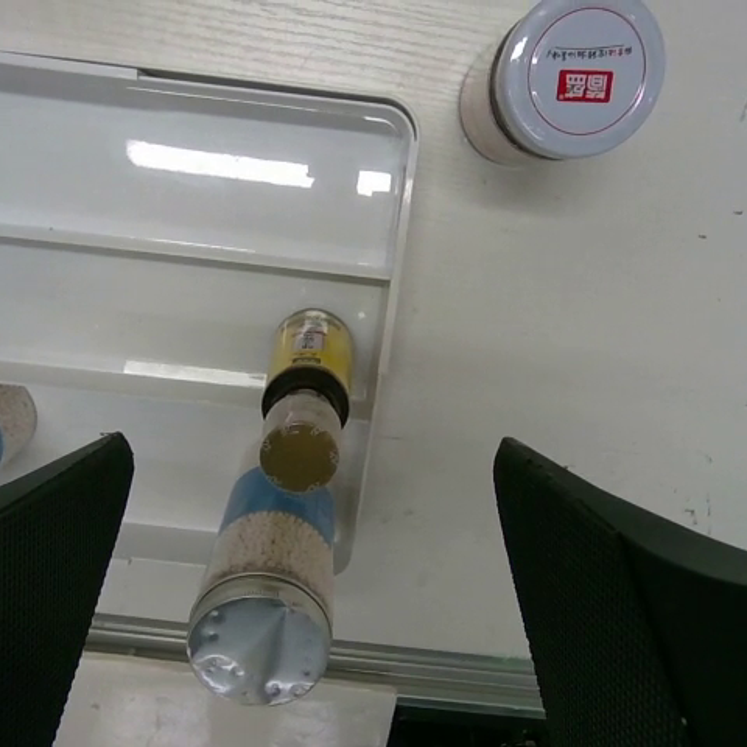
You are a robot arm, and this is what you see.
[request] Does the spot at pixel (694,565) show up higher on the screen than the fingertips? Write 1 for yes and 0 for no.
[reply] 0.
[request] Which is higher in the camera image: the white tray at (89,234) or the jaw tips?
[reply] The white tray at (89,234) is higher in the camera image.
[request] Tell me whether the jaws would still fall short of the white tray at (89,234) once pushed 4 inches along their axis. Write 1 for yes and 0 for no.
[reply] 1
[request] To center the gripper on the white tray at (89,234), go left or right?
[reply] Left.
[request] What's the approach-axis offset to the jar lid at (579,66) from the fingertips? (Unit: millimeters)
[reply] 157 millimeters in the pointing direction.
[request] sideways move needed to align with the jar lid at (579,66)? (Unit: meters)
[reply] It comes to 0.097 meters right.
